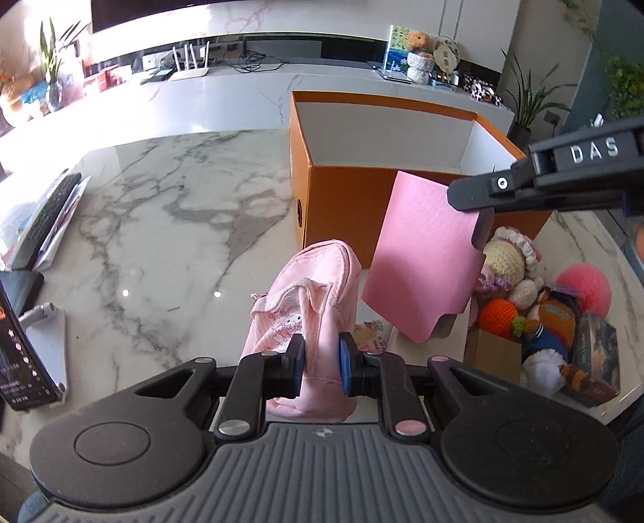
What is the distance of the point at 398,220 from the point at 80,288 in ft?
1.094

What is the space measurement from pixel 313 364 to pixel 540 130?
8.131 feet

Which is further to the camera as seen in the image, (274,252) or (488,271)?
(274,252)

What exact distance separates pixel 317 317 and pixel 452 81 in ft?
5.667

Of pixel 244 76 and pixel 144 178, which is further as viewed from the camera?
pixel 244 76

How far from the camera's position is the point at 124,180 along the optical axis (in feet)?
1.271

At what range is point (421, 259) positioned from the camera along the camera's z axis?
18.3 cm

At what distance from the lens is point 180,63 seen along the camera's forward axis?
1184 millimetres

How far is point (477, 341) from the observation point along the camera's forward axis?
0.654 feet

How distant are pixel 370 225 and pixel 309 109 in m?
0.212

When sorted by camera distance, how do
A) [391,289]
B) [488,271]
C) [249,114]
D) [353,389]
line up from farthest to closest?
[249,114]
[488,271]
[391,289]
[353,389]

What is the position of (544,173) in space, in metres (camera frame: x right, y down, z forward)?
(0.088, -0.038, 0.091)

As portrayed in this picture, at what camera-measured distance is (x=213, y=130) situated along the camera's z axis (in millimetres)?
1356

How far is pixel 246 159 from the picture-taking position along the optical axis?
43.4cm

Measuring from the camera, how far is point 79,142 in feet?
3.963

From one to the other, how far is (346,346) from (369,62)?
70.21 inches

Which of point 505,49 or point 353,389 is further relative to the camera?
point 505,49

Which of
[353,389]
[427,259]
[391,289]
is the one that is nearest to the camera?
[353,389]

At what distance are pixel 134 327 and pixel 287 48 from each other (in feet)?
5.463

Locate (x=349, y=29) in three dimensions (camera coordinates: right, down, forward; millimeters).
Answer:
(135, -1253, 1199)

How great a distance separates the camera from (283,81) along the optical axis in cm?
120.8

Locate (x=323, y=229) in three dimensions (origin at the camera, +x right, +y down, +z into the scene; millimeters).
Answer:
(0, -33, 259)

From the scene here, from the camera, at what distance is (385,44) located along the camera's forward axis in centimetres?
131.1
